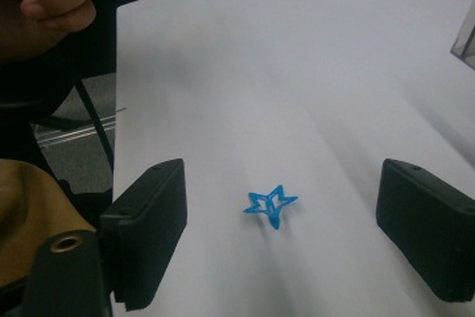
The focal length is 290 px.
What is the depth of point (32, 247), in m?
0.181
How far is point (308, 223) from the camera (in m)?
0.163
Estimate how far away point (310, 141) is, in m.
0.199
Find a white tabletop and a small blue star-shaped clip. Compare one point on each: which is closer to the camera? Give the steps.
White tabletop: pixel (236, 79), depth ≈ 24.9 cm
Small blue star-shaped clip: pixel (269, 205), depth ≈ 17.1 cm
Compare the depths: 17.1 < 24.9
Answer: small blue star-shaped clip
